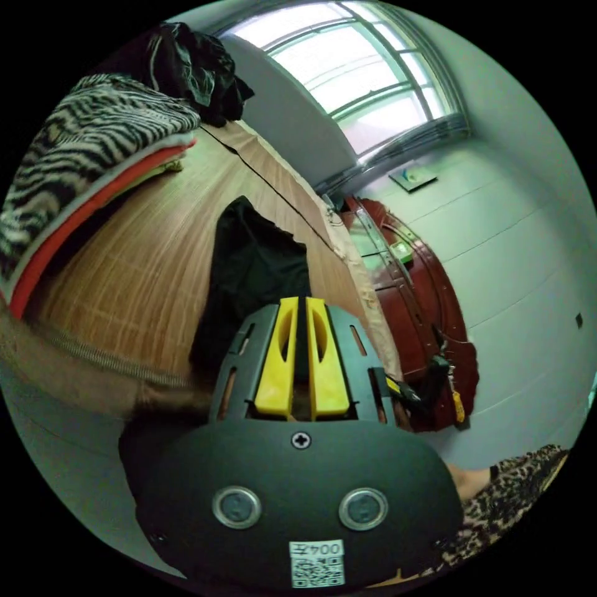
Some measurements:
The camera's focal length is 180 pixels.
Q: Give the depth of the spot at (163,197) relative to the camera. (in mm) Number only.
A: 207
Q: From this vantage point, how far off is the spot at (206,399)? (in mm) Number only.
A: 165
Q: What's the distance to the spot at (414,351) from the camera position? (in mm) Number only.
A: 881
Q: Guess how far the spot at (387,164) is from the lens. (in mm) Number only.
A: 1693
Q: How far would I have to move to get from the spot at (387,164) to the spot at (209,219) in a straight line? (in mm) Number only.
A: 2511
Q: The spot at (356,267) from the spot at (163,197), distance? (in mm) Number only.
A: 1149
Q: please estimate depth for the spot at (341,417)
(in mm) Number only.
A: 61
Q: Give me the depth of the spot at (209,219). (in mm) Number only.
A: 283
